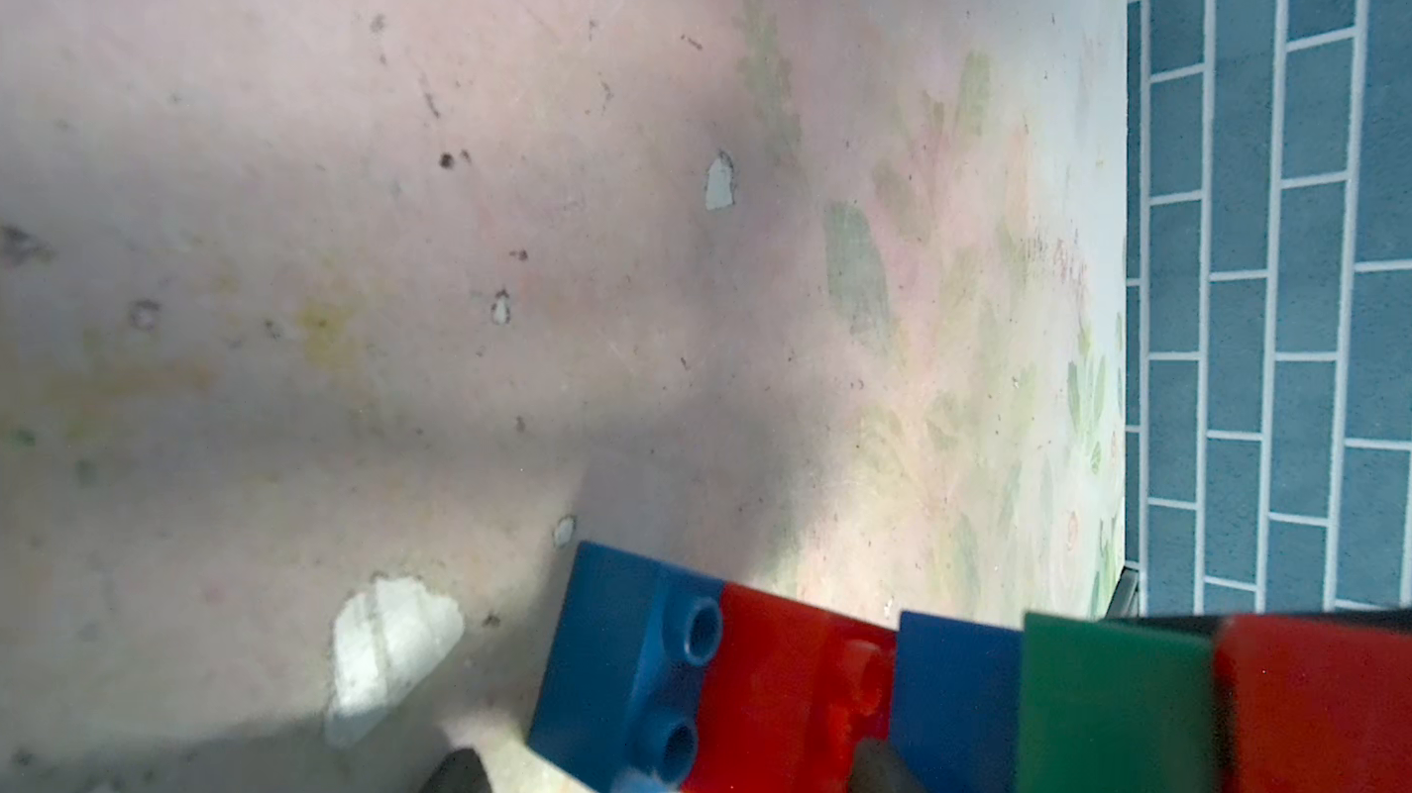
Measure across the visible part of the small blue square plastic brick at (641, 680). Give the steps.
Physical size: about 2.2 cm
Opposite edges: (550, 657), (699, 696)
Size in the image = sqrt((699 - 550)^2 + (696 - 657)^2) = 154 px
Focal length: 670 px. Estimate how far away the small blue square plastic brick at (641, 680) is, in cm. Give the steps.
Distance from the camera = focal length * physical size / size in the image = 670 * 2.2 / 154 = 9.6 cm
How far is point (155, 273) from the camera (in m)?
0.063
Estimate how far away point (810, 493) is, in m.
0.155
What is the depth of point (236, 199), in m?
0.067
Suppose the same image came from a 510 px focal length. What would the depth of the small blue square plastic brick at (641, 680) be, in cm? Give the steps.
Distance from the camera = focal length * physical size / size in the image = 510 * 2.2 / 154 = 7.3 cm
